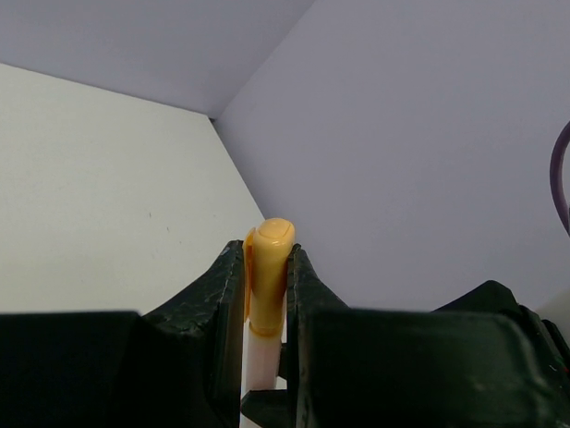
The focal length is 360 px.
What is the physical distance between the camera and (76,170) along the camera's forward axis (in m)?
0.539

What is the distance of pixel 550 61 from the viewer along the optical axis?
21.82 inches

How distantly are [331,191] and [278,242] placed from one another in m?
0.652

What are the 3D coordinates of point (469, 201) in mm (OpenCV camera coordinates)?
(319, -21, 625)

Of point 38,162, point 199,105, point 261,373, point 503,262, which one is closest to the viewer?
point 261,373

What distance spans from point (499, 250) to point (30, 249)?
684 millimetres

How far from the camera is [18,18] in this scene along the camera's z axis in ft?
1.729

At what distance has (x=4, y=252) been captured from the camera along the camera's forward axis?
1.324 feet

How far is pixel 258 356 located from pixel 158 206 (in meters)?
0.509

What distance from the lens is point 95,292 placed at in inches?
17.74

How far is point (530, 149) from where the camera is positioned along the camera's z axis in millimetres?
571

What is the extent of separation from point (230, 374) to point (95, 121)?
66.4cm

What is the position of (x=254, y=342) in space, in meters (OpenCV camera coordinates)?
(-0.013, 0.053, 0.150)

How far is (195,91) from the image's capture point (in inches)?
32.71

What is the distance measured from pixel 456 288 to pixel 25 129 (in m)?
0.736

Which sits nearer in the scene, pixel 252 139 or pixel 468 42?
pixel 468 42

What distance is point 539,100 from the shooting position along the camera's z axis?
0.562 metres

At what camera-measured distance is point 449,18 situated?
24.96 inches

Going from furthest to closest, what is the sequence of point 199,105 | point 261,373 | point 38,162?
1. point 199,105
2. point 38,162
3. point 261,373

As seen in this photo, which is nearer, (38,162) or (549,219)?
(38,162)

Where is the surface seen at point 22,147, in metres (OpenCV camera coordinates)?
(-0.366, -0.093, 0.498)

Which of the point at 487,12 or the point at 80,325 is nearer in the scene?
the point at 80,325

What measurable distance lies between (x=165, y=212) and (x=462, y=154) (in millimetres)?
522
